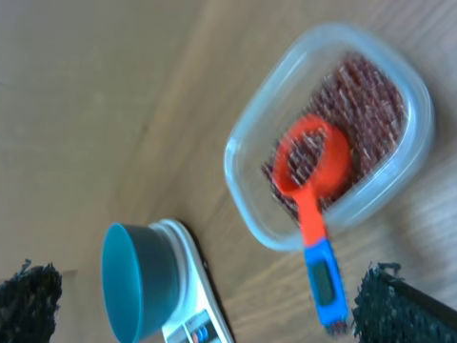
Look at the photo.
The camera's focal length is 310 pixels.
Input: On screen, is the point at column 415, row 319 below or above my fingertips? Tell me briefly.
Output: In the photo, the point at column 415, row 319 is below the fingertips.
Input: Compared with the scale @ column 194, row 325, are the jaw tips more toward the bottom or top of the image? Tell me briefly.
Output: The jaw tips are nearer the top of the image than the scale @ column 194, row 325.
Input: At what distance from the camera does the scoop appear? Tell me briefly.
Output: About 0.216 meters from the camera.
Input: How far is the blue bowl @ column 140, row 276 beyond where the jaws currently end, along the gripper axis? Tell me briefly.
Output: 0.212 meters forward.
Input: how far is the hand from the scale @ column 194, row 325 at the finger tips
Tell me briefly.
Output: 0.374 meters from the fingertips.
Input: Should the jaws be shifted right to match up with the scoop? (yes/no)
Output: yes
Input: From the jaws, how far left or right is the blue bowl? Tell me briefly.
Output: Estimate: 0.089 meters to the left.
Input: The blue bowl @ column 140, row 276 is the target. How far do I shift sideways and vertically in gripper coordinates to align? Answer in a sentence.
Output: It's 0.089 meters to the left and 0.200 meters down in the gripper's frame.
